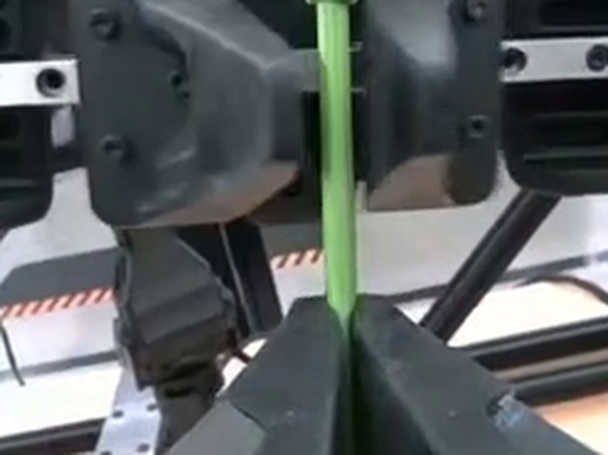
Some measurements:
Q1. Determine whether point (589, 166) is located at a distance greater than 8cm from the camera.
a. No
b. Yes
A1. b

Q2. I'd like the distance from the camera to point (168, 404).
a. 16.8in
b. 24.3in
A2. b

